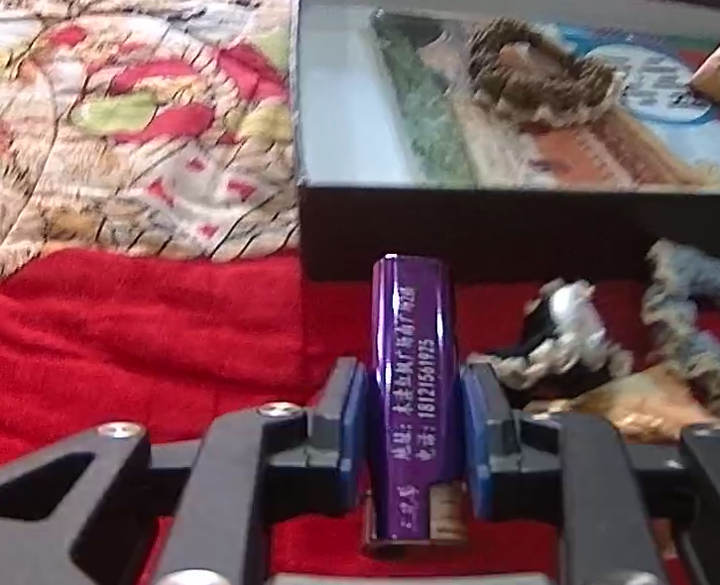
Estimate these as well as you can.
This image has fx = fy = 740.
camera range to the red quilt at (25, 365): 0.212 m
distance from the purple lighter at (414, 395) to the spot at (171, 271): 0.132 m
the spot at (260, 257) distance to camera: 0.256 m
